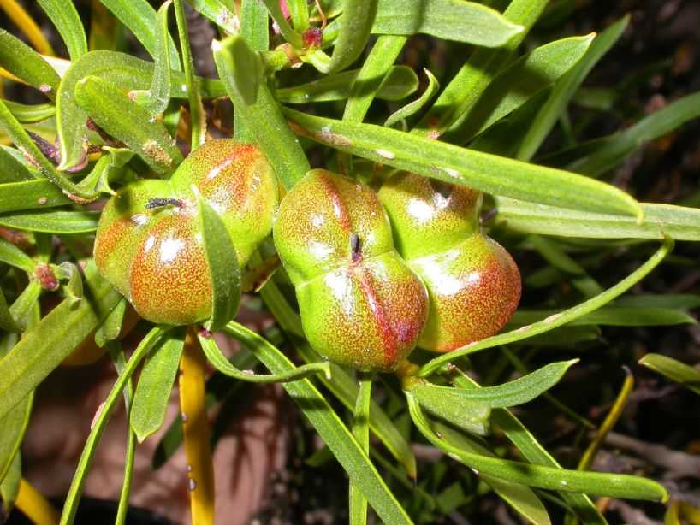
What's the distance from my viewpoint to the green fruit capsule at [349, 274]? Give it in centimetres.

4.8

